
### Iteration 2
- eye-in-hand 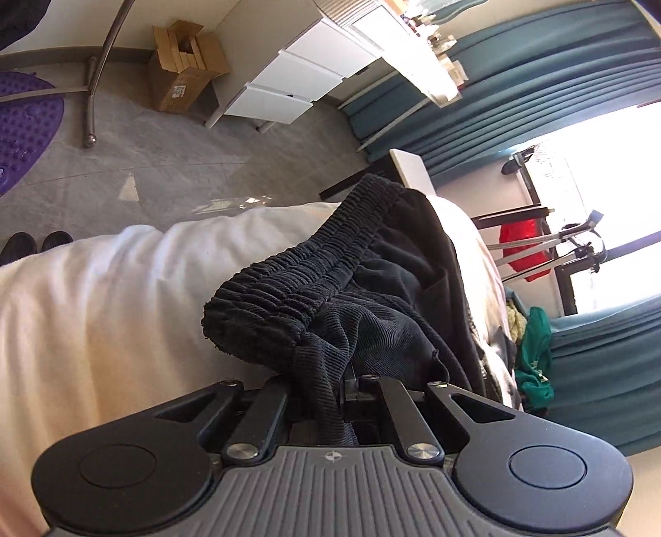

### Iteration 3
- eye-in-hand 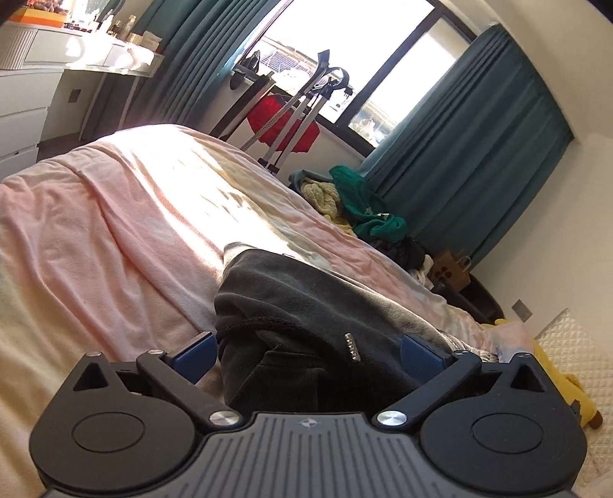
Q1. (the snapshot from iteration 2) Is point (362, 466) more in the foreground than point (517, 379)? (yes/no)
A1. Yes

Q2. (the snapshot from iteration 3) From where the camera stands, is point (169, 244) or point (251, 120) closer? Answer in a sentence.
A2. Of point (169, 244) and point (251, 120), nearest the camera position is point (169, 244).

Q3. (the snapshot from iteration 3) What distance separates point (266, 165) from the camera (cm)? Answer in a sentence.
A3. The camera is separated from point (266, 165) by 131.7 centimetres.

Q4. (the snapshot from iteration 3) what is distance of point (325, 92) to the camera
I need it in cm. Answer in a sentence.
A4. The depth of point (325, 92) is 106.1 centimetres.

